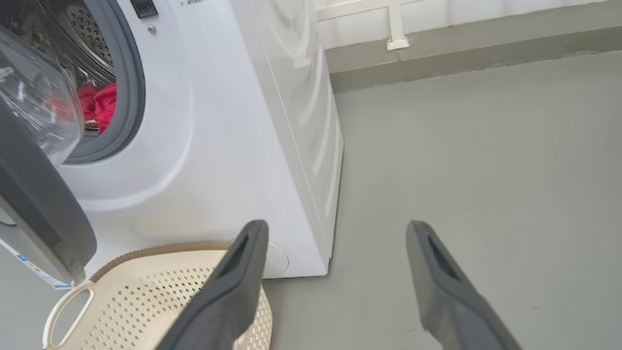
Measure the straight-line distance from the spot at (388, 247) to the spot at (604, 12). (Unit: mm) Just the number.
980
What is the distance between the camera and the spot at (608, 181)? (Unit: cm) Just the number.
58
